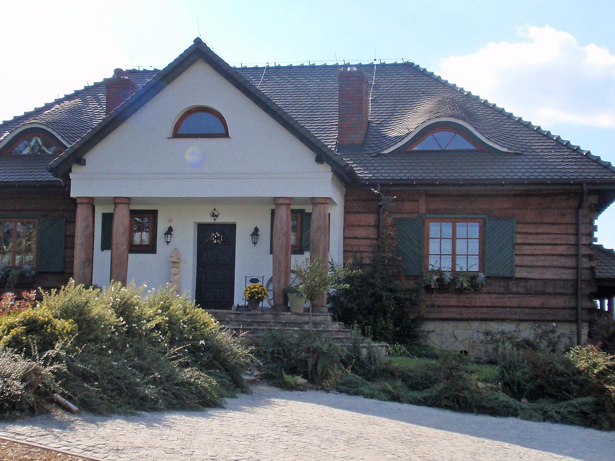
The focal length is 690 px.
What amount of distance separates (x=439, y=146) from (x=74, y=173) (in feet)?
26.7

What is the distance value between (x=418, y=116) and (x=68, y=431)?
12.7 metres

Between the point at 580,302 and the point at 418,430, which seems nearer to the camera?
the point at 418,430

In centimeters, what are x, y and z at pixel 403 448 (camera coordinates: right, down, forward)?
(92, 208, 653)

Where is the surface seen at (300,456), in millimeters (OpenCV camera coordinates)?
(-60, 1937, 5850)

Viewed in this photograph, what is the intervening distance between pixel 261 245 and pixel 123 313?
20.6 ft

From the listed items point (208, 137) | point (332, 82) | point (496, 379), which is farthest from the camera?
point (332, 82)

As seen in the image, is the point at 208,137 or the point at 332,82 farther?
the point at 332,82

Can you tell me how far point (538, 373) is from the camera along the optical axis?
9.98 metres

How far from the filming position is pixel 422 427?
305 inches

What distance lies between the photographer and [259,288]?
13582mm

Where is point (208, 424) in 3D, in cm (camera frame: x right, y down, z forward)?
(-99, 194, 684)

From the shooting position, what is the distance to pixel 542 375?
32.6 ft

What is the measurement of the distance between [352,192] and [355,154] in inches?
39.6

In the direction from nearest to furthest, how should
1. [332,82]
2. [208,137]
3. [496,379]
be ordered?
[496,379], [208,137], [332,82]

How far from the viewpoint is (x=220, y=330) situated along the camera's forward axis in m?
11.1

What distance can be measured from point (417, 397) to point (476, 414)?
815 mm

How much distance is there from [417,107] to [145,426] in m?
13.0

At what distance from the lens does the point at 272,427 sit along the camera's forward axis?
6962mm

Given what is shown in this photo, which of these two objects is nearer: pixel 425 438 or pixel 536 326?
pixel 425 438

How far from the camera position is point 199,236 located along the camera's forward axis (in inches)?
612

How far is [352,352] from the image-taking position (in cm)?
1105

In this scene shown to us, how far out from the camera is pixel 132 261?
50.8 feet
